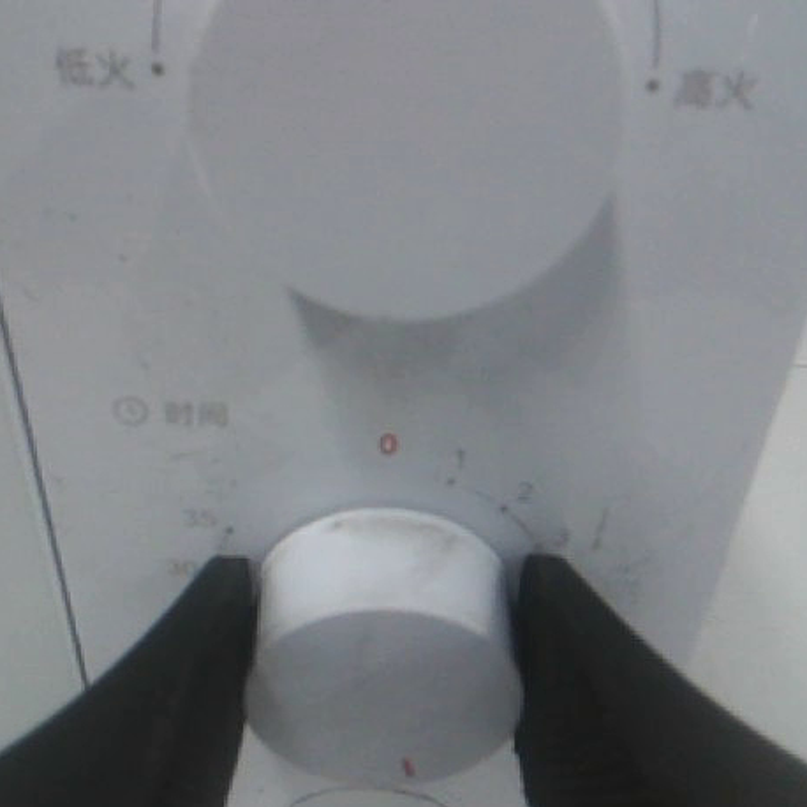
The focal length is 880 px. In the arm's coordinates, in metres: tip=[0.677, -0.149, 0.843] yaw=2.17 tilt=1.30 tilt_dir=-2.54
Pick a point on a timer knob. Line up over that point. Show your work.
Timer knob: pixel (379, 656)
Going straight down, the gripper lands at: (379, 618)
Error right in the picture ~ 0.000 m
Error up in the picture ~ -0.011 m
Picture right, in the arm's axes = (cos(yaw), sin(yaw)) = (cos(2.17), sin(2.17)) = (-0.564, 0.826)
Picture up, in the arm's axes = (-sin(yaw), cos(yaw)) = (-0.826, -0.564)
Move = error right * picture right + error up * picture up = 0.000 * (-0.564, 0.826) + (-0.011) * (-0.826, -0.564) = (0.009, 0.006) m
Target = tip + move = (0.677, -0.149) + (0.009, 0.006) = (0.686, -0.143) m
Distance to move = sqrt(0.009**2 + 0.006**2) = 0.011 m
Lined up already (within 0.02 m)? 0.011 < 0.02, so yes
